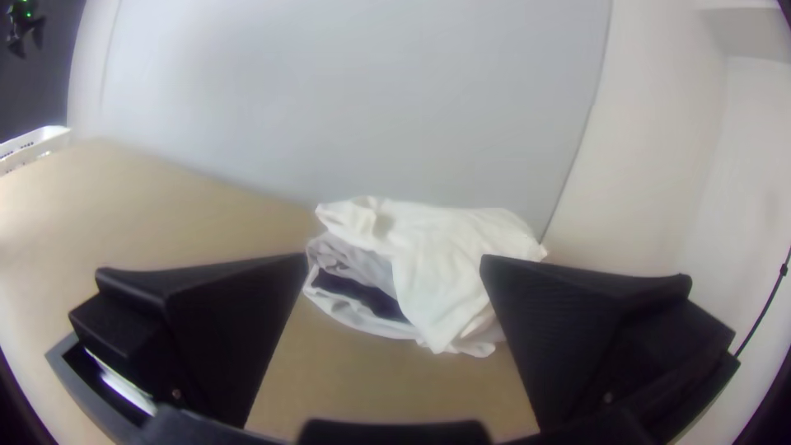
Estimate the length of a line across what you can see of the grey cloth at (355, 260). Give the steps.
True span ≈ 4.2 cm
Opposite edges: (348, 278), (361, 249)
Apparent span = sqrt((361 - 348)^2 + (278 - 249)^2) = 32 px
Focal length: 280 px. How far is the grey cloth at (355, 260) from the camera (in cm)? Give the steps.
Depth = focal length * true span / apparent span = 280 * 4.2 / 32 = 36.8 cm
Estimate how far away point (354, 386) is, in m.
0.239
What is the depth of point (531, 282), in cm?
7.2
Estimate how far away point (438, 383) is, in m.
0.268
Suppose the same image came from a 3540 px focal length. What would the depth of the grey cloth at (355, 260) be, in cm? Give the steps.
Depth = focal length * true span / apparent span = 3540 * 4.2 / 32 = 464.6 cm
